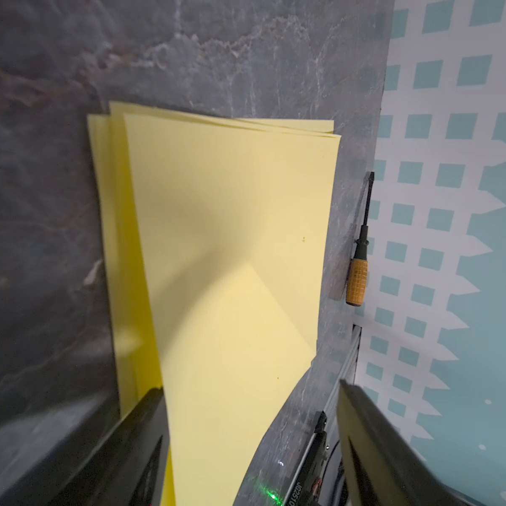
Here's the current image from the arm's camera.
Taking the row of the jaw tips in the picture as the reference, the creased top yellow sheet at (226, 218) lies above it.
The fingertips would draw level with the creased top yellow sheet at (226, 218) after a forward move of 5 centimeters.
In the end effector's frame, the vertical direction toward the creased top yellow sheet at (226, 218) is up.
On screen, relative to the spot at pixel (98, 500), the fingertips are higher.
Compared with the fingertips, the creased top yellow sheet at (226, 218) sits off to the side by 1 centimeter to the left.
